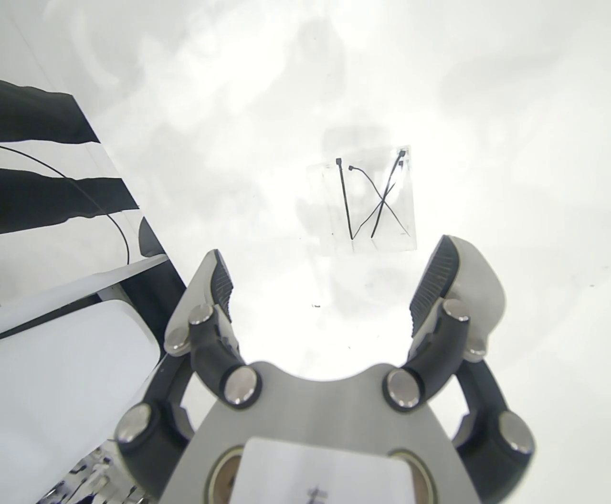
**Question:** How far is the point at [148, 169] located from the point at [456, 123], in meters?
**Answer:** 0.373 m

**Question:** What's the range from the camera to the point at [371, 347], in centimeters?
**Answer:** 29.0 cm

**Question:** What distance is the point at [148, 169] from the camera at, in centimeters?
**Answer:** 29.1 cm

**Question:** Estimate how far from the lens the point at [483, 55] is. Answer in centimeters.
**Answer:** 17.4 cm

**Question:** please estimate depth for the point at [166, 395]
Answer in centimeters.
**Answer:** 6.9 cm

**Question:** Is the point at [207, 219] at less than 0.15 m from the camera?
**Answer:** nope

